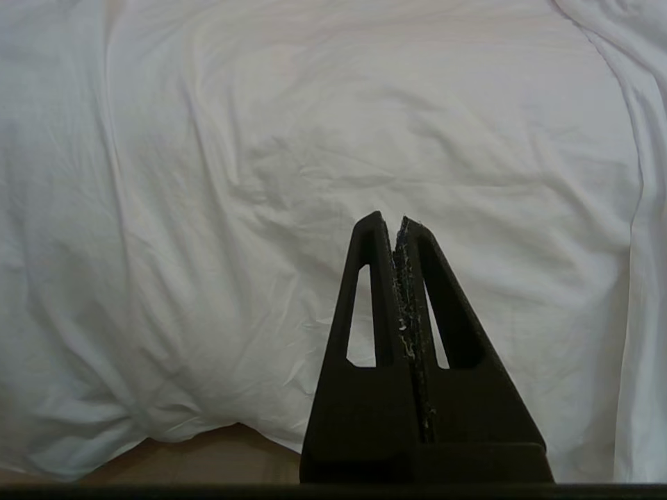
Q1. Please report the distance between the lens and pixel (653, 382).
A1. 0.334 meters

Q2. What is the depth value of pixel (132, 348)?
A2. 0.447 meters

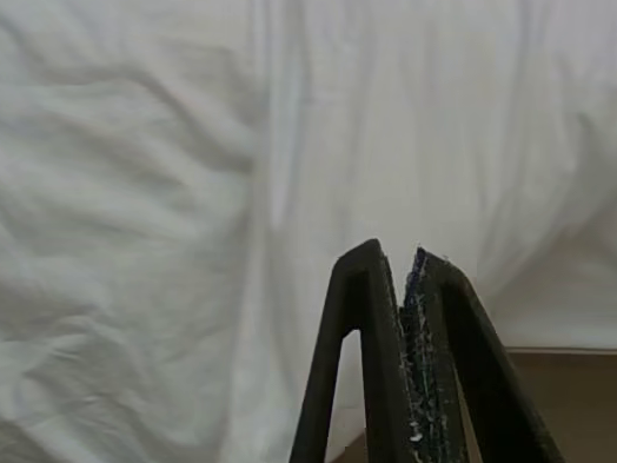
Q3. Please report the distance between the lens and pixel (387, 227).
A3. 0.442 meters

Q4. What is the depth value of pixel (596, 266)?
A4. 0.545 meters

